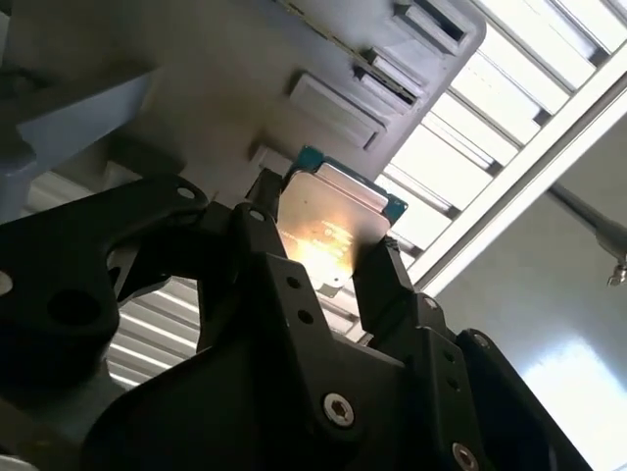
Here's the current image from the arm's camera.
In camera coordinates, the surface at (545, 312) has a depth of 131.7 centimetres.
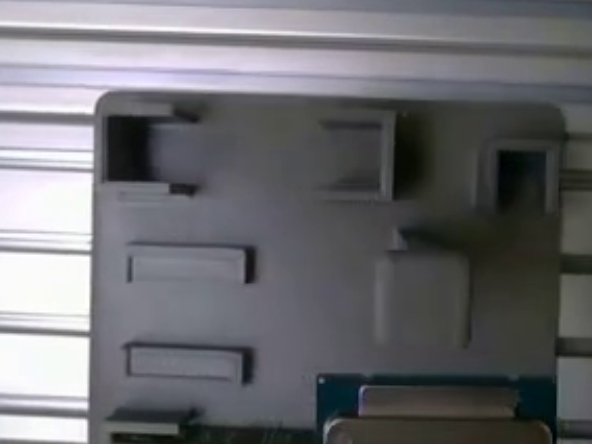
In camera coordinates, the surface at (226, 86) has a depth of 39.3 centimetres.
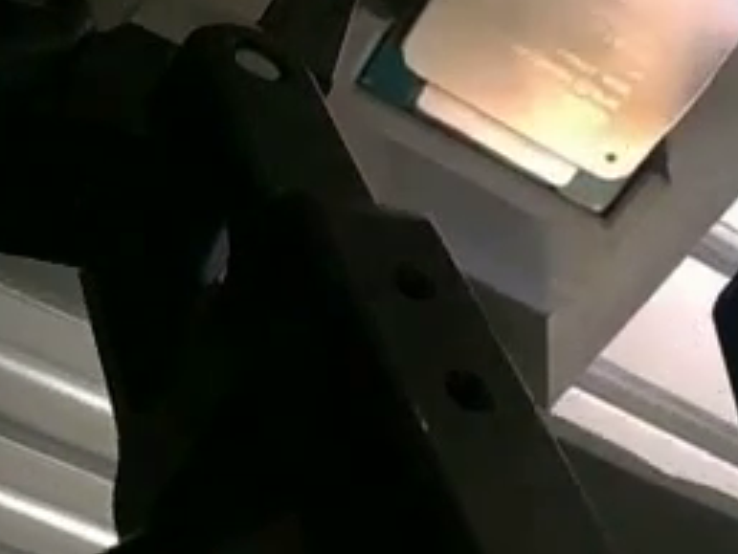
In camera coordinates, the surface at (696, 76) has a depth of 16.4 centimetres.
